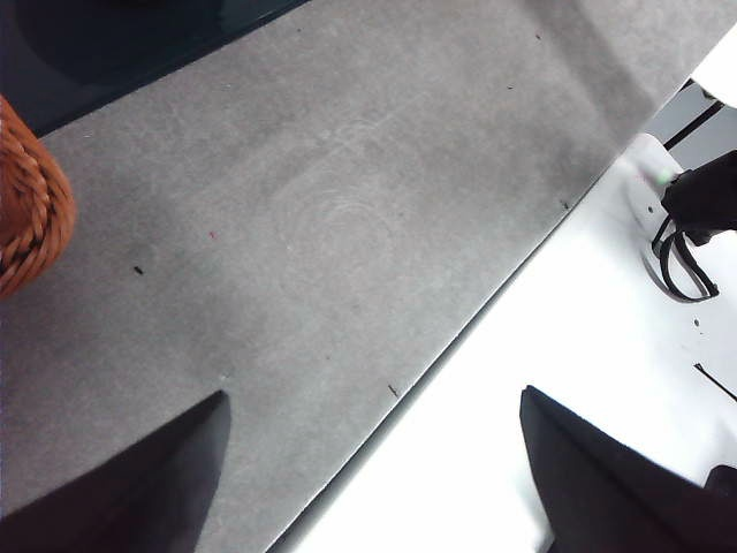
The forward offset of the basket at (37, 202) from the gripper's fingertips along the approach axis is 98 millimeters.
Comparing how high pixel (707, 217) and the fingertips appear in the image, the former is higher.
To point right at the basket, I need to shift 134 millimeters to the left and 26 millimeters up.
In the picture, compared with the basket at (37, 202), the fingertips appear lower.
